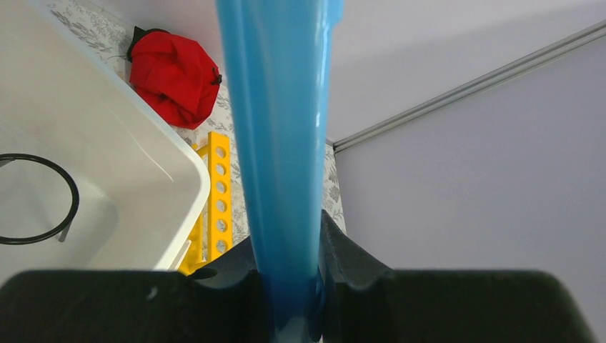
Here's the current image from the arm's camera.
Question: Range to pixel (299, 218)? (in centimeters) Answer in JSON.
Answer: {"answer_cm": 7.2}

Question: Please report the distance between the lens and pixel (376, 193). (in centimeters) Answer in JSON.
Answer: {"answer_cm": 99.3}

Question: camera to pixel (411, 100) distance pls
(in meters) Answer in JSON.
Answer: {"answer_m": 0.920}

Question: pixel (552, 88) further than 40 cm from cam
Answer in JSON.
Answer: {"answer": true}

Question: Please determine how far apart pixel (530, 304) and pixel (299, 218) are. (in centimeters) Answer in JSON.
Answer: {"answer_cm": 4.7}

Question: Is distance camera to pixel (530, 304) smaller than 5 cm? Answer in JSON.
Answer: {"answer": true}

